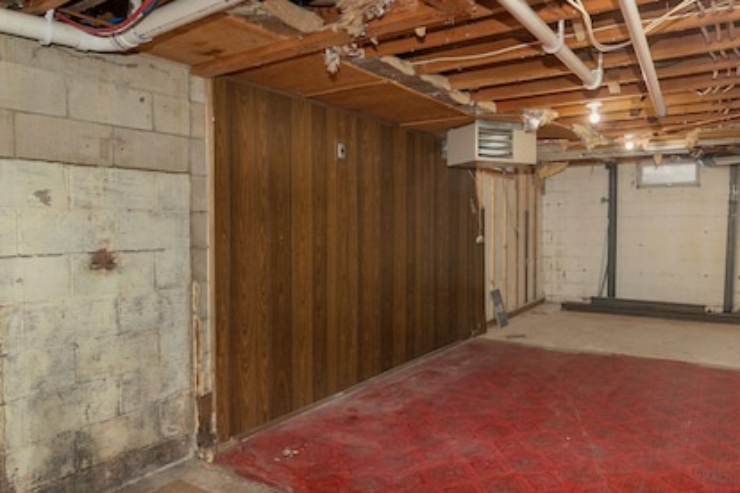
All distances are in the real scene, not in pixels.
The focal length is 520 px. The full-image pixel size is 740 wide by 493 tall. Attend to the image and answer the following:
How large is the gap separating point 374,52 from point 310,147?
1123 millimetres

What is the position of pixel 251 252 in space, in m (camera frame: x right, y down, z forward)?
(-0.74, 0.04, 3.33)

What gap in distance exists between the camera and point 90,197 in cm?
259

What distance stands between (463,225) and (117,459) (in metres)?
3.90

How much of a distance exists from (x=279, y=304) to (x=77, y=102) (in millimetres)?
1644

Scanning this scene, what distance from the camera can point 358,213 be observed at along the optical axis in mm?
4180

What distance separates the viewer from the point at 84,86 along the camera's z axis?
8.45 feet

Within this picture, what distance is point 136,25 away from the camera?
223cm

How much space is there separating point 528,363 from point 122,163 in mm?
3744

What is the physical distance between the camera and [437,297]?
519 cm

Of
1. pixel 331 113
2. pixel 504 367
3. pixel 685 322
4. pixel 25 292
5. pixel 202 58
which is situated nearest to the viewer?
pixel 25 292

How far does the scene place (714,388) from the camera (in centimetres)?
390

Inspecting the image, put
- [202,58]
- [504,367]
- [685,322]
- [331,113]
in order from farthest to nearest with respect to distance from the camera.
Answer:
[685,322] → [504,367] → [331,113] → [202,58]

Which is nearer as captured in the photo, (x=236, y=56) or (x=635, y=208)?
(x=236, y=56)

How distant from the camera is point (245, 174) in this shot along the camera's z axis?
3290 millimetres

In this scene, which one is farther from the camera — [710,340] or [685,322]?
[685,322]

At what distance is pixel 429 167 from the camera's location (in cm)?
502

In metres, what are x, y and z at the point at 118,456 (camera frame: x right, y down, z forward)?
(-1.27, 1.07, 2.75)

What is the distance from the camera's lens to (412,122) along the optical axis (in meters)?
4.46

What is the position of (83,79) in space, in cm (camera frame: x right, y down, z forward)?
(-135, -79, 257)

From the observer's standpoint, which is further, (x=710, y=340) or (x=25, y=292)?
(x=710, y=340)

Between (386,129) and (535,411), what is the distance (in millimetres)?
2567

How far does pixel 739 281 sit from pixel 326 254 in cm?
593
